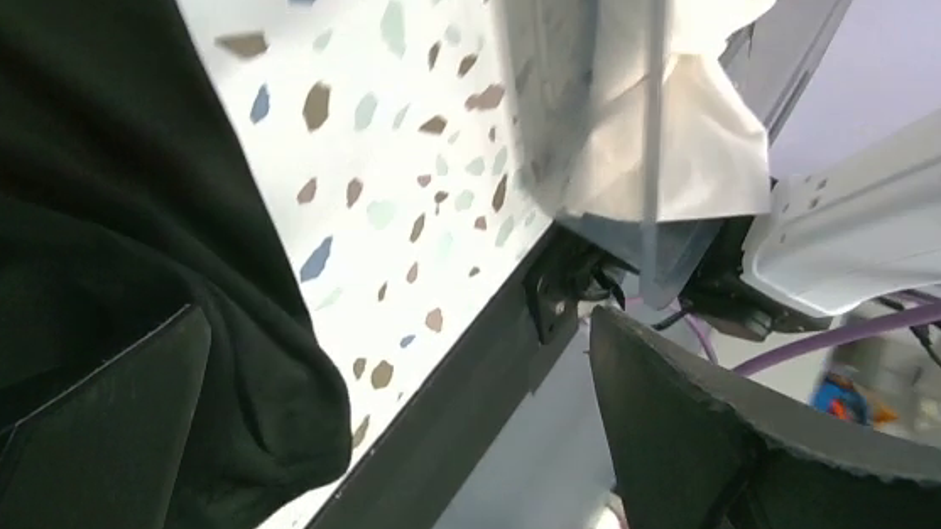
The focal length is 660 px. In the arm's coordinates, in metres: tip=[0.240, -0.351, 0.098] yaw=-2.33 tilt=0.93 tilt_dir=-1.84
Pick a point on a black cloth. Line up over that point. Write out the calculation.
Black cloth: at (70, 186)
Where the gripper would land: (204, 218)
Offset right in the image ≈ -0.033 m
Offset up in the image ≈ 0.021 m
Image right, in the arm's axes = (cos(yaw), sin(yaw)) = (cos(-2.33), sin(-2.33)) = (-0.688, -0.725)
Image up, in the arm's axes = (-sin(yaw), cos(yaw)) = (0.725, -0.688)
Move = offset right × image right + offset up × image up = -0.033 × (-0.688, -0.725) + 0.021 × (0.725, -0.688) = (0.038, 0.009) m
Goal = tip + move = (0.240, -0.351) + (0.038, 0.009) = (0.278, -0.342) m
Distance to move = √(0.038² + 0.009²) = 0.039 m
Lined up before moving (within 0.02 m)? 0.039 ≥ 0.02, so no
